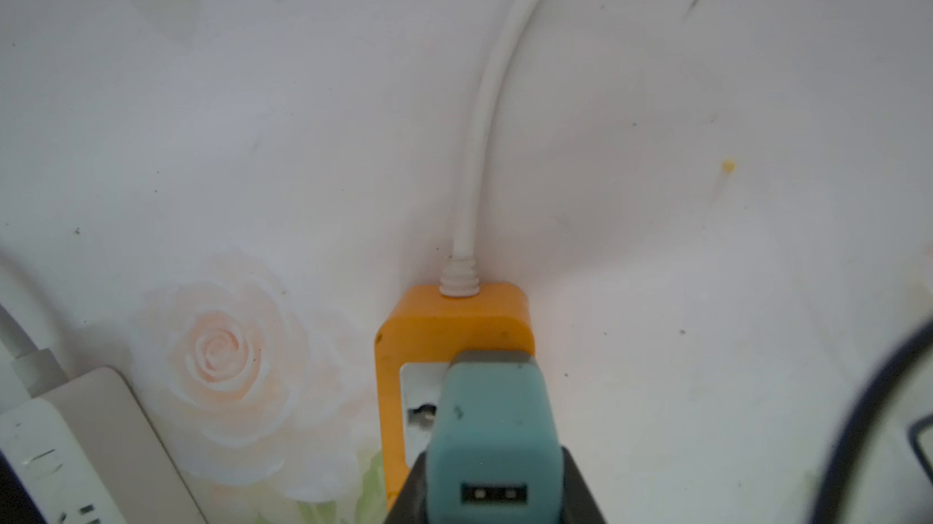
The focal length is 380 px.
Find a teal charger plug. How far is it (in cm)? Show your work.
Pixel: (496, 452)
Endpoints: (425, 461), (563, 461)
Apparent size = 563 − 425 = 138 px
Real size ≈ 2.7 cm
Depth = focal length × real size ÷ apparent size = 380 × 2.7 ÷ 138 = 7.4 cm
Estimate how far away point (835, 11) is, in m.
0.117
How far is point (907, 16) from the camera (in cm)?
11.5
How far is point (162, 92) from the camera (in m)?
0.153
